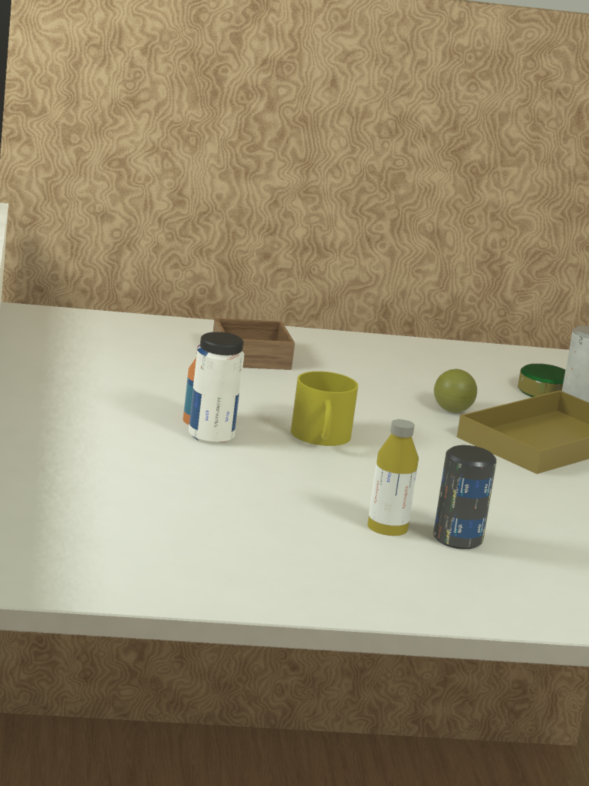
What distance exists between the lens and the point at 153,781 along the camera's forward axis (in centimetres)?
351.2

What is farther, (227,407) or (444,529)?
(227,407)

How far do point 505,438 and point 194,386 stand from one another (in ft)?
1.511

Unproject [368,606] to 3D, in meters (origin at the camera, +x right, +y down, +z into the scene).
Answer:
(0.089, 0.256, 2.405)

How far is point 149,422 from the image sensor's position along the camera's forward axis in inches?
113.54

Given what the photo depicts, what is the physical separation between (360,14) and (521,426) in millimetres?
746

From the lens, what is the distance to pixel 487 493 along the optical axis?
2.578m

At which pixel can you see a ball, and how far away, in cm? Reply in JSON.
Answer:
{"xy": [455, 391], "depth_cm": 303.8}

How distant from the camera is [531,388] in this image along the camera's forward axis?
3.179m

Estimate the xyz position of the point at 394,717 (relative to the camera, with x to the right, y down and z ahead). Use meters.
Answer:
(0.187, 0.605, 3.752)

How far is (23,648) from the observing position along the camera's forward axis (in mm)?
3626

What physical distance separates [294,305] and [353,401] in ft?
1.947

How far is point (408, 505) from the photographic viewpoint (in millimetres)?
2605

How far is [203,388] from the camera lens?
2.807 m

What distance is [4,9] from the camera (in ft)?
16.182

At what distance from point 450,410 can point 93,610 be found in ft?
2.993

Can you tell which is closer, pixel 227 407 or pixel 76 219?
pixel 227 407

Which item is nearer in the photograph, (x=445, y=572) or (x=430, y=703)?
(x=445, y=572)
